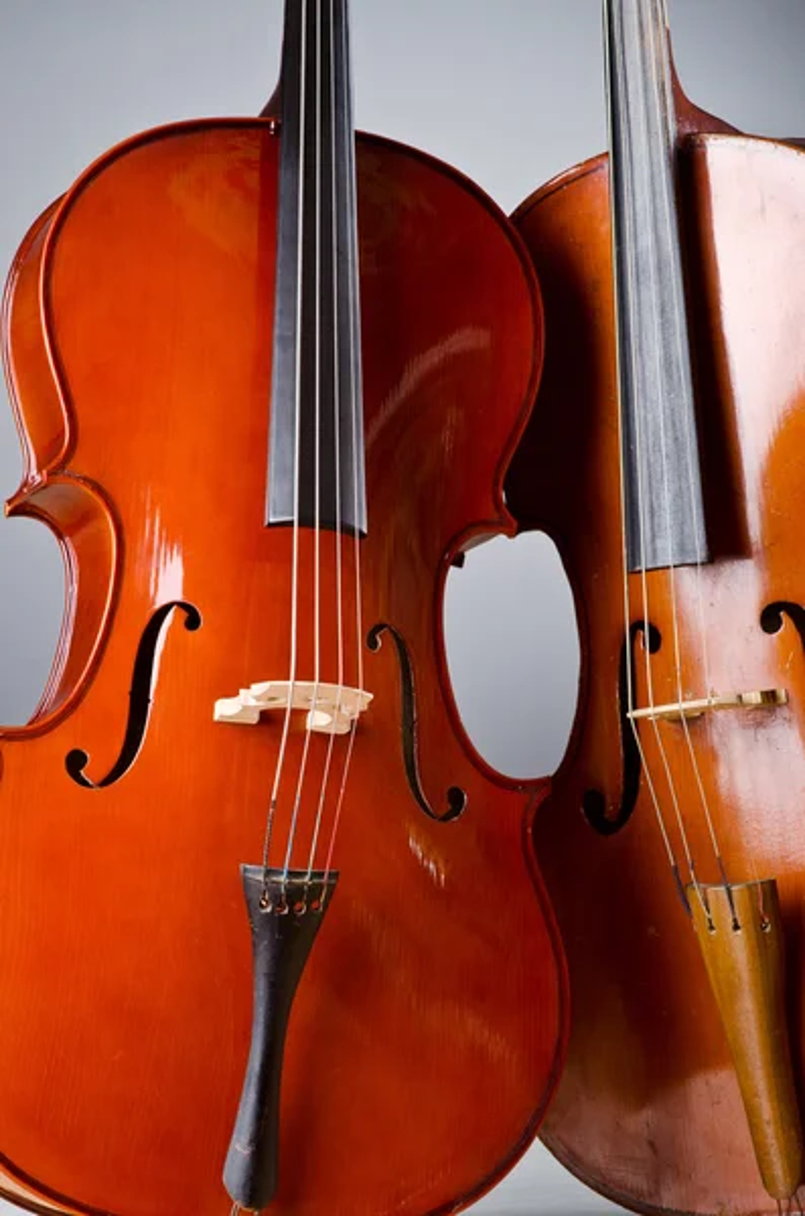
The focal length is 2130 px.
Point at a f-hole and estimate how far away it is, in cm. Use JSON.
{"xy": [625, 738], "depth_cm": 149.4}
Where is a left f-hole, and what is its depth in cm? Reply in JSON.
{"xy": [134, 700], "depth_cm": 131.1}
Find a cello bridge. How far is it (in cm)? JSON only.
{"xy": [297, 696], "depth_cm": 133.0}
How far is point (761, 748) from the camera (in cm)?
142.4
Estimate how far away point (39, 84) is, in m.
1.97
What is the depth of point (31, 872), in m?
1.25
